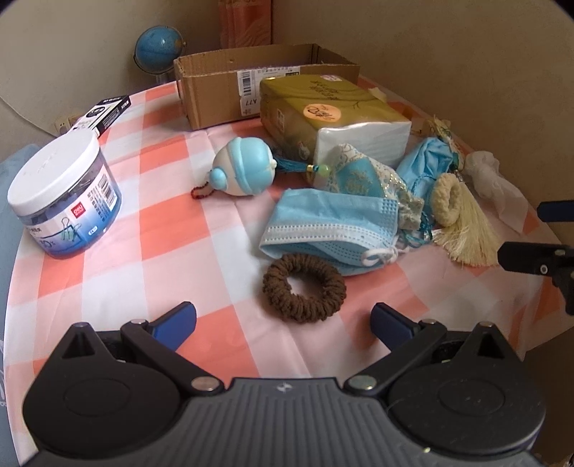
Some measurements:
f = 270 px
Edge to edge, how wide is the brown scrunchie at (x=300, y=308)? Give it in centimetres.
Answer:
4.0 cm
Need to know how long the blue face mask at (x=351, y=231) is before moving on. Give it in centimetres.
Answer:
8.3 cm
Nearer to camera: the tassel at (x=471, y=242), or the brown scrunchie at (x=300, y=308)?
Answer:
the brown scrunchie
